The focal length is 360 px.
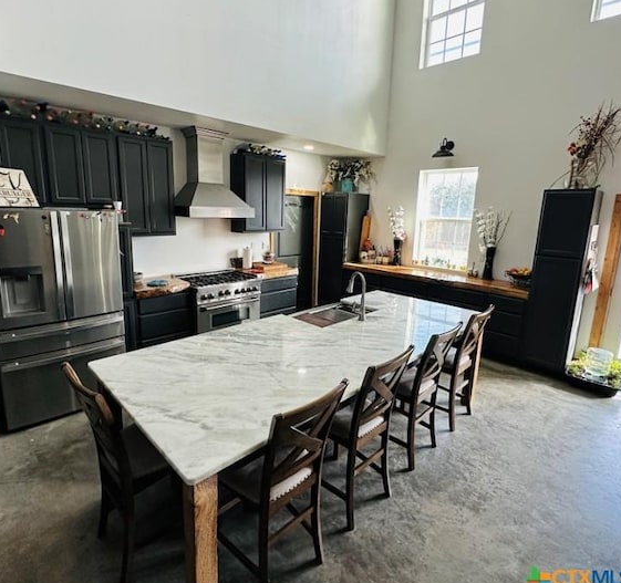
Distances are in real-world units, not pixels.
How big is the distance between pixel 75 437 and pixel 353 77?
5.23m

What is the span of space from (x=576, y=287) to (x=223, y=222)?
13.6 ft

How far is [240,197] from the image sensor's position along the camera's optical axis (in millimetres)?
4679

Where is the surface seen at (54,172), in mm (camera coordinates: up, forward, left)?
(1046, 3012, 2233)

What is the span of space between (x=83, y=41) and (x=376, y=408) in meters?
3.34

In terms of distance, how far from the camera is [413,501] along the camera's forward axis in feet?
7.62

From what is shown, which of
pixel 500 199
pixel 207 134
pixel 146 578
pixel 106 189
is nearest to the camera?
pixel 146 578

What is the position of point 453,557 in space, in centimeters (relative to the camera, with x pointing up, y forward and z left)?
(-138, 197, -74)

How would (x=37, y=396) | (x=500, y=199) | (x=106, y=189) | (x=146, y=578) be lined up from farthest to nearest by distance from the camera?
(x=500, y=199), (x=106, y=189), (x=37, y=396), (x=146, y=578)

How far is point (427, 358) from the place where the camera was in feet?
7.73

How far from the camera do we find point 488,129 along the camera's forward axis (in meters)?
4.76

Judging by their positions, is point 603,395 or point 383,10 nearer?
point 603,395

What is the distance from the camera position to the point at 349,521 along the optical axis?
2.07 m

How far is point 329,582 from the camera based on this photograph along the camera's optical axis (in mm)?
1795

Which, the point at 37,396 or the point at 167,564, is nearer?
the point at 167,564

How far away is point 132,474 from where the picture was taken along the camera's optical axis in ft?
5.41

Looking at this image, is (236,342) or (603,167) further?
(603,167)

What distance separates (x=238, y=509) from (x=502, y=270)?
14.1 ft

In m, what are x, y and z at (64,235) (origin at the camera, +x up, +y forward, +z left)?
(0.45, 2.77, 1.96)

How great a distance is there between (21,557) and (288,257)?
15.2ft

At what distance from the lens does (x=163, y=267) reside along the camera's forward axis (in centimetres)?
431

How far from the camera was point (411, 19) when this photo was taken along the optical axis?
209 inches

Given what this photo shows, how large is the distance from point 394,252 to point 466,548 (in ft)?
14.1
